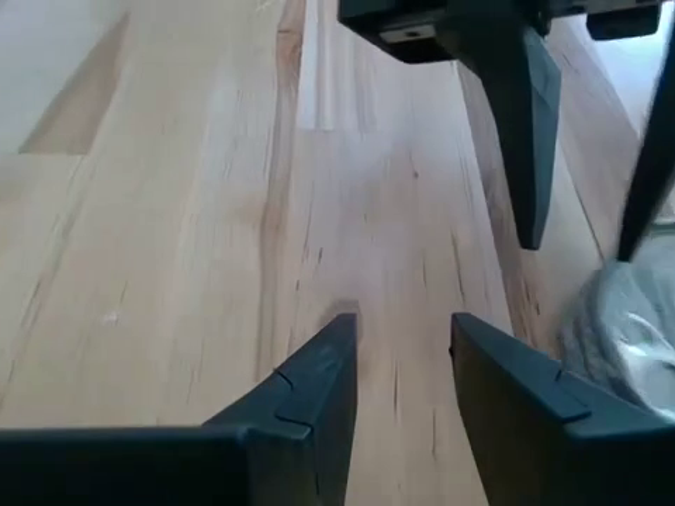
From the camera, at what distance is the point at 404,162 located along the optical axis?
0.21 meters

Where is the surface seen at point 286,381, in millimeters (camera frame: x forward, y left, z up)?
(71, 8, -20)

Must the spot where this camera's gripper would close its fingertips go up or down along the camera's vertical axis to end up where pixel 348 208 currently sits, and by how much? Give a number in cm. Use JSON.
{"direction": "up", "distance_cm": 3.8}

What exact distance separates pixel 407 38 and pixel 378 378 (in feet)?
0.43

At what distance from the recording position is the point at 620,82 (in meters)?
0.25

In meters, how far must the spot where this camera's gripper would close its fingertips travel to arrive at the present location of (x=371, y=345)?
0.06

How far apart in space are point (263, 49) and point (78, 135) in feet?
0.35

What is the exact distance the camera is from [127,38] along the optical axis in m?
0.27

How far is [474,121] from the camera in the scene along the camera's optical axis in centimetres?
23.0

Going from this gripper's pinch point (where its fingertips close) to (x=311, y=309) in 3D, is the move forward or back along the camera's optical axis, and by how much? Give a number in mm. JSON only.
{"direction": "forward", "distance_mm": 66}

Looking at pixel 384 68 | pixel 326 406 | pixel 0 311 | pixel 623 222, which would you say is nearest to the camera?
pixel 326 406

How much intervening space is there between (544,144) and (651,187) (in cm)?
3.5

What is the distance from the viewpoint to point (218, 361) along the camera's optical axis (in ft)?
0.54

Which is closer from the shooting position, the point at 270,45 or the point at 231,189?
the point at 231,189

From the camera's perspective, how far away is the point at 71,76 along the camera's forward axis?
0.25 metres

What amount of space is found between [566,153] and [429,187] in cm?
7.4

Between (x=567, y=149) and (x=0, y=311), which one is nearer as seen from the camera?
(x=0, y=311)

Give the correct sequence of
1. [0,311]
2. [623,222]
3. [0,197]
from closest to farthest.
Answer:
[623,222] → [0,311] → [0,197]

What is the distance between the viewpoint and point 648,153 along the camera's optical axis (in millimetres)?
121

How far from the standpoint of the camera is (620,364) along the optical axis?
0.492 ft

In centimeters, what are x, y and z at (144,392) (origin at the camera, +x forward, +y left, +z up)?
(15.8, 6.5, -4.7)

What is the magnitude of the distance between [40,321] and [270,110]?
5.38 inches

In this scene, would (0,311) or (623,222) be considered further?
(0,311)

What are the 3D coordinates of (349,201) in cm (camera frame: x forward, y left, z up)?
(20.2, -0.6, 2.3)

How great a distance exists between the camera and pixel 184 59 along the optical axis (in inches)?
10.05

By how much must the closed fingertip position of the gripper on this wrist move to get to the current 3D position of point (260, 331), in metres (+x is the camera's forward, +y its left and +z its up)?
(0.061, 0.045, -0.010)

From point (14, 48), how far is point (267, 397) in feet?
0.94
